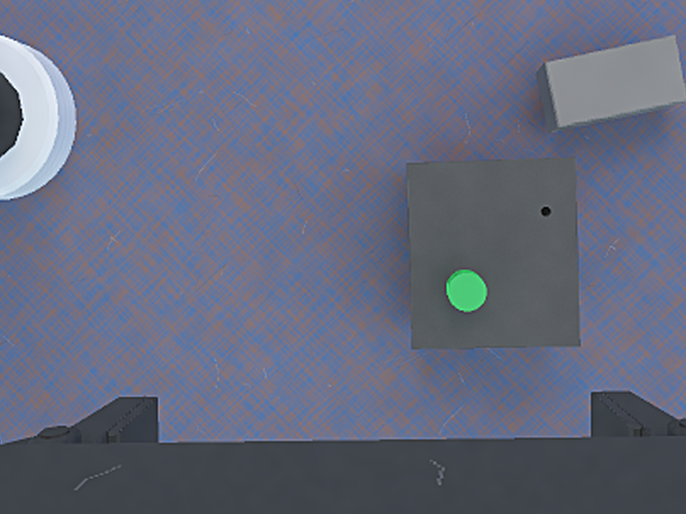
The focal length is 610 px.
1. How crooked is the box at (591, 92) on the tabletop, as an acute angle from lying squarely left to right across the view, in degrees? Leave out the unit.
12
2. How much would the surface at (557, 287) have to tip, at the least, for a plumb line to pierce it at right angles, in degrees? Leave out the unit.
0
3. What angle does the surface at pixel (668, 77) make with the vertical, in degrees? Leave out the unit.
90
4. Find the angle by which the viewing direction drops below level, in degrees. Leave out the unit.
81
